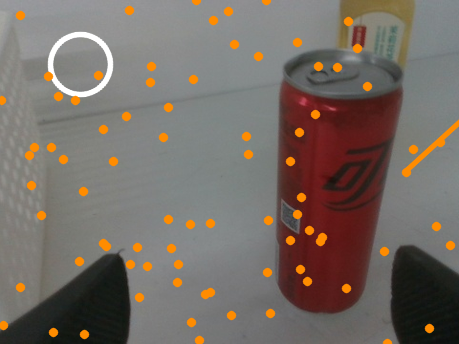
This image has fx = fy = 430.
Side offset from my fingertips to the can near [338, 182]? Around 3.8 centimetres right.
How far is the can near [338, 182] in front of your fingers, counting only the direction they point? About 8.1 centimetres along the axis.
